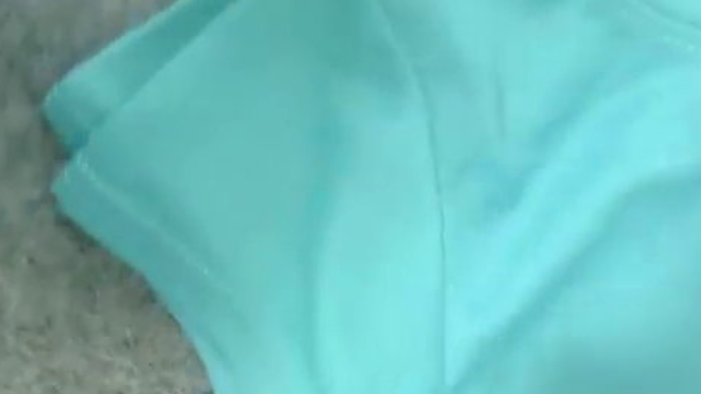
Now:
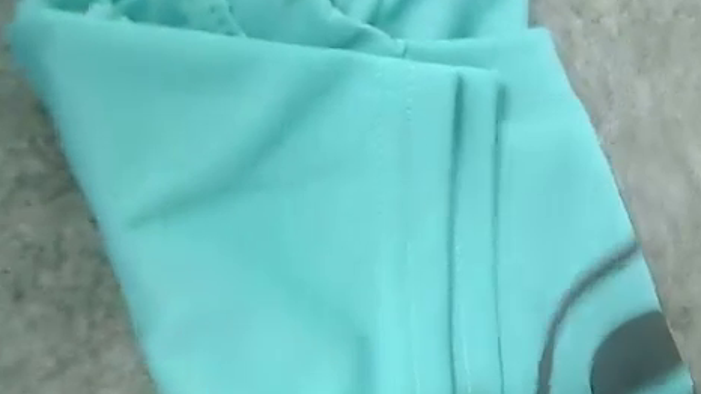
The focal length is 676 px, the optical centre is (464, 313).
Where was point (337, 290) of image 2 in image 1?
[584, 195]
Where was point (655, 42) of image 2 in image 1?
out of view
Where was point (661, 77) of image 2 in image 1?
out of view
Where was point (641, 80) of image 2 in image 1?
out of view
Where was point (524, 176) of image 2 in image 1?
out of view
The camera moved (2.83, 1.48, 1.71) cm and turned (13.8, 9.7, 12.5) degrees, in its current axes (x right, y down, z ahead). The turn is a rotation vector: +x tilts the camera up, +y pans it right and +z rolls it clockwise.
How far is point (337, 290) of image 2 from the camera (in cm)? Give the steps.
Match in image 1: (584, 195)
Lens distortion: small
Corrected for the turn = (584, 195) rotated by (-13.8, -9.7, -12.5) degrees = (458, 348)
Shift in x = 458 - 337 = 121 px
Pixels from centre = 458 - 464 = -6 px
Depth = (focal length × move right - pixels from centre × move ahead) / shift = (676 × 2.83 - (-6) × 1.71) / 121 = (1913.08 - (-10.26)) / 121 = 1923.34 / 121 = 15.9 cm
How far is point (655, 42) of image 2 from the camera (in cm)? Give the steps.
Match in image 1: out of view, so can't triangulate
Estimated depth ≈ 19.1 cm
